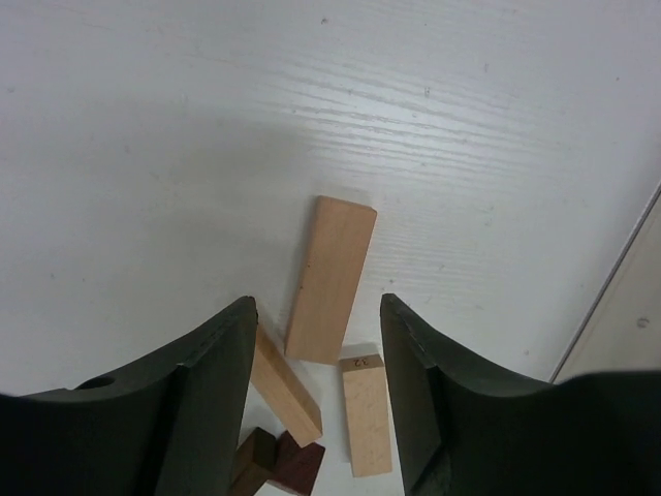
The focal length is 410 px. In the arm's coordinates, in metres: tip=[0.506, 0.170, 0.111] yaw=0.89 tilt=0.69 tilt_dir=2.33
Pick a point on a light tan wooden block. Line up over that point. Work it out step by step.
Light tan wooden block: at (343, 226)
Where the gripper would land: (309, 263)
Offset right in the image ≈ 0.018 m
Offset up in the image ≈ 0.019 m
Image right, in the arm's axes = (cos(yaw), sin(yaw)) = (cos(0.89), sin(0.89)) = (0.629, 0.777)
Image up, in the arm's axes = (-sin(yaw), cos(yaw)) = (-0.777, 0.629)
Move = offset right × image right + offset up × image up = 0.018 × (0.629, 0.777) + 0.019 × (-0.777, 0.629) = (-0.003, 0.026) m
New position = tip + move = (0.506, 0.170) + (-0.003, 0.026) = (0.503, 0.196) m
Distance to move = √((-0.003)² + 0.026²) = 0.026 m
Lined up already (within 0.02 m)? 0.026 ≥ 0.02, so no
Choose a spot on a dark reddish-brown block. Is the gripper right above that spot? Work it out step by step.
Dark reddish-brown block: at (296, 464)
Where the gripper would land: (309, 263)
Offset right in the image ≈ -0.010 m
Offset up in the image ≈ -0.127 m
Image right, in the arm's axes = (cos(yaw), sin(yaw)) = (cos(0.89), sin(0.89)) = (0.629, 0.777)
Image up, in the arm's axes = (-sin(yaw), cos(yaw)) = (-0.777, 0.629)
Move = offset right × image right + offset up × image up = -0.010 × (0.629, 0.777) + (-0.127) × (-0.777, 0.629) = (0.092, -0.088) m
New position = tip + move = (0.506, 0.170) + (0.092, -0.088) = (0.598, 0.082) m
Distance to move = √(0.092² + (-0.088)²) = 0.127 m
Lined up (within 0.02 m)? 0.127 ≥ 0.02, so no
